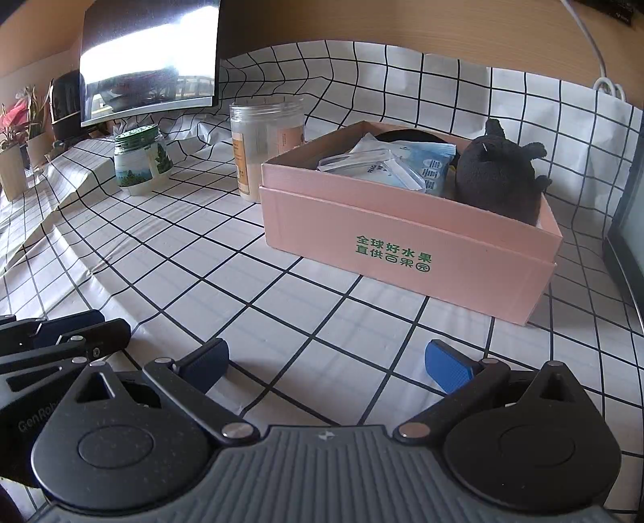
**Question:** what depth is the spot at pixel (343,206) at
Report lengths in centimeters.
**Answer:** ~18.2 centimeters

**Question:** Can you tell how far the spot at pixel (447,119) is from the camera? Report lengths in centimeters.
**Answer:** ~33.4 centimeters

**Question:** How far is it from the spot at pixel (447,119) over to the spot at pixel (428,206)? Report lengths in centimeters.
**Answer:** ~26.0 centimeters

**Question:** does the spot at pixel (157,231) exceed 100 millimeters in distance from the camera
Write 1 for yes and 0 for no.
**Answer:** 1

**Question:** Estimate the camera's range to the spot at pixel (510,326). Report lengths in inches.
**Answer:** ~6.8 inches

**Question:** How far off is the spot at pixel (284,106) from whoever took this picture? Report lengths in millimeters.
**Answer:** ~240 millimeters

